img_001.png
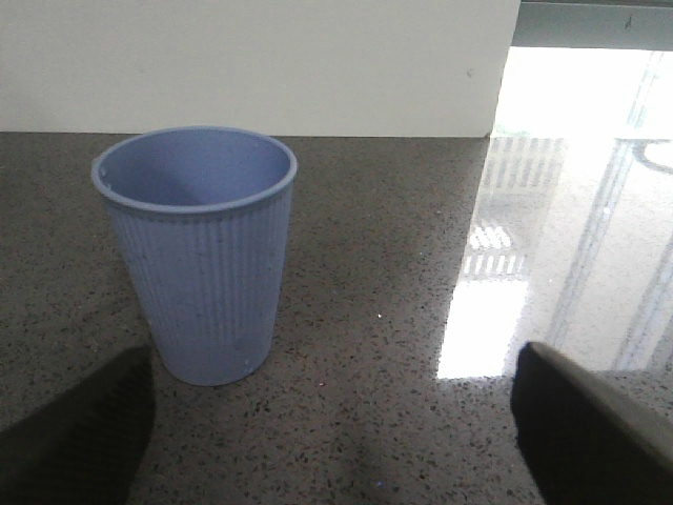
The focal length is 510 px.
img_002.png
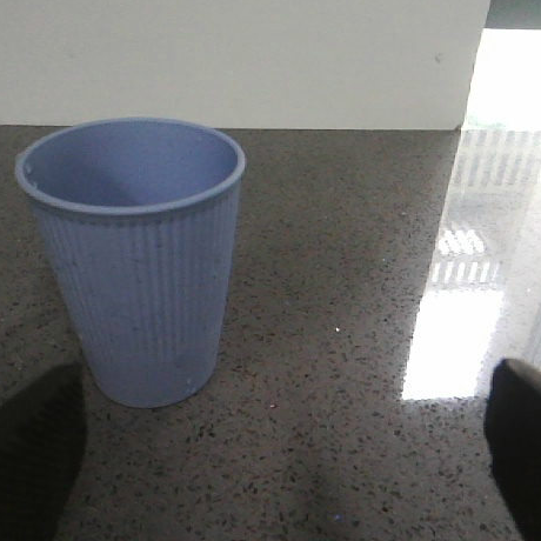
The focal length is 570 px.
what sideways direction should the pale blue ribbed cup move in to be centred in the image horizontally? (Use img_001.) right
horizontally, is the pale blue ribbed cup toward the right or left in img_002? left
